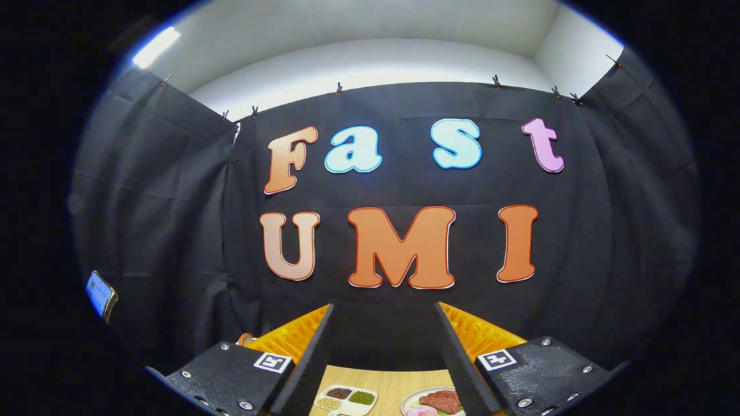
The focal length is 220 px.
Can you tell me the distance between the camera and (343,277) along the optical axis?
747 millimetres

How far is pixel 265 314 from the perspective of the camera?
83.3 centimetres

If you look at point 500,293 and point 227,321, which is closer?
point 500,293

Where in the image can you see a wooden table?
(390,384)

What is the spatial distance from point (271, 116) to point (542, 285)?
5.101 ft

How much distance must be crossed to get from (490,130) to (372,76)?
27.12 inches

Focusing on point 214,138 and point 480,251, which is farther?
point 214,138

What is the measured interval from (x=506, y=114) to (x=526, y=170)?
0.30m

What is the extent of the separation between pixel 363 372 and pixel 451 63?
168.7cm

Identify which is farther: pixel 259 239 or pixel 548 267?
pixel 259 239

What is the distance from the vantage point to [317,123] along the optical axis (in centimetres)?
93.1

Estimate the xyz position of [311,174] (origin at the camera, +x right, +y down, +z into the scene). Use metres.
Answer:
(-0.243, -0.157, 0.865)

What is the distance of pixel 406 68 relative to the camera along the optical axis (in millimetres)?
921

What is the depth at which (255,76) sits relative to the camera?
1.22m

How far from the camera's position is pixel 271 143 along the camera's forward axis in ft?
3.19

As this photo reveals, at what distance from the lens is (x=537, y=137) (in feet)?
2.11

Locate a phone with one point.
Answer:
(101, 294)

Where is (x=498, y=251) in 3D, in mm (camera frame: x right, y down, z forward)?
(425, 162, 619)

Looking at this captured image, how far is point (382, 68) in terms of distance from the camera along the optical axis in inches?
37.51
